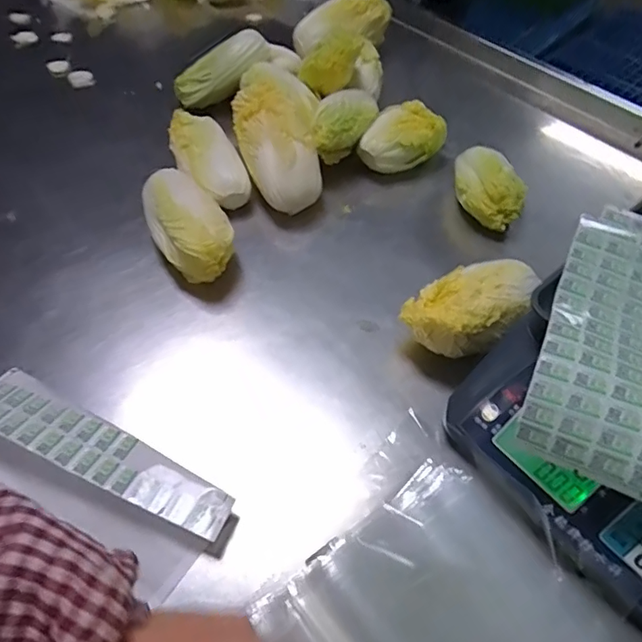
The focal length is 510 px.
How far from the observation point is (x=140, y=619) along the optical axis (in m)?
0.324

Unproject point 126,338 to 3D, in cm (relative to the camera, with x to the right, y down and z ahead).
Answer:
(-23.1, 2.0, 60.3)

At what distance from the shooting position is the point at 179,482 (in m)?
0.466

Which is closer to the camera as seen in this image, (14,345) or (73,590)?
(73,590)

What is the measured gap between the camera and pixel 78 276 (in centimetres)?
65.2

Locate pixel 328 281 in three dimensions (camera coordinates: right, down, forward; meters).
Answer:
(0.010, -0.050, 0.639)

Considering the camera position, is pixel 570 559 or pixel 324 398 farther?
pixel 324 398

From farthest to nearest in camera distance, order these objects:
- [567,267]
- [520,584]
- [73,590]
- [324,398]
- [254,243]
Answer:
[254,243] → [324,398] → [567,267] → [520,584] → [73,590]

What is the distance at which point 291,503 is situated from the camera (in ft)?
1.632

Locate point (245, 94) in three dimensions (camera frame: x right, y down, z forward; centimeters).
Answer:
(-10.7, -32.2, 72.3)

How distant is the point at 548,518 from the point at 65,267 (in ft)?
2.056

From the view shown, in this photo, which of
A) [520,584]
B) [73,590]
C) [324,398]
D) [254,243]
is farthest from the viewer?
[254,243]

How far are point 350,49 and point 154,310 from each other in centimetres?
48.2

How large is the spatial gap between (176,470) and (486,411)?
300 mm

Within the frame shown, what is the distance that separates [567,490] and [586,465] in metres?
0.064

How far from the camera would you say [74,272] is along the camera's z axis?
0.656 metres

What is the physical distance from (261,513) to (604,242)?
42.8cm

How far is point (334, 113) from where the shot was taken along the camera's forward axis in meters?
0.733

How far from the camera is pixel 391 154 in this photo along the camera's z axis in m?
0.733

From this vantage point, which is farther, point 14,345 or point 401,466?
point 14,345

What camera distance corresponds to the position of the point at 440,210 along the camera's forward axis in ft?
2.439

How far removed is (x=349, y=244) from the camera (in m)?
0.680

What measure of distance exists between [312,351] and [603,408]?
0.298 m
